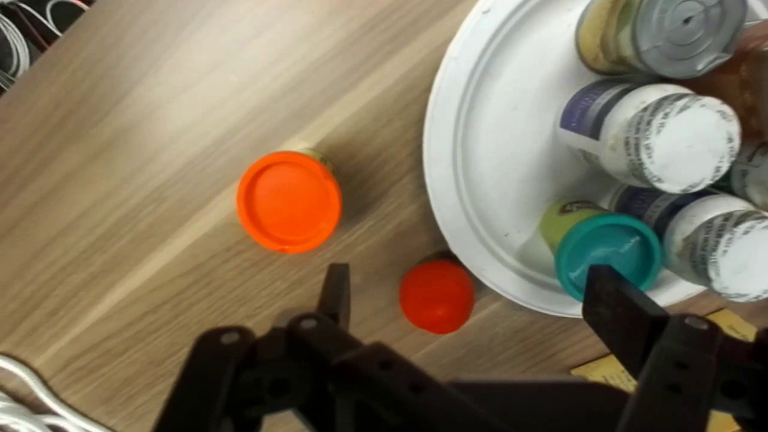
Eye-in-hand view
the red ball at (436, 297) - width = 4 cm.
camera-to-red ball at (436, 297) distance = 24 cm.
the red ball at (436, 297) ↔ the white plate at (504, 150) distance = 9 cm.
